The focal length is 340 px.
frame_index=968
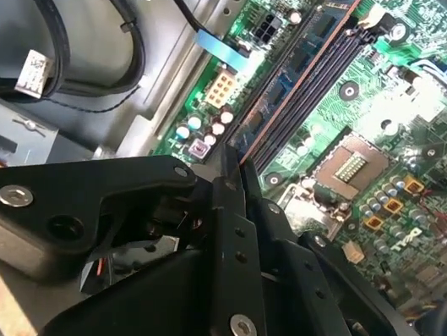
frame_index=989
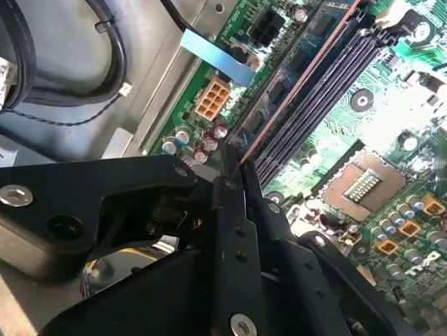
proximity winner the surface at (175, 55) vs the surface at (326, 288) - the surface at (326, 288)
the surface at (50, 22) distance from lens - 0.17 m
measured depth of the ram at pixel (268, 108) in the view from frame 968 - 0.16 m
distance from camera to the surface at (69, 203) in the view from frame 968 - 0.07 m
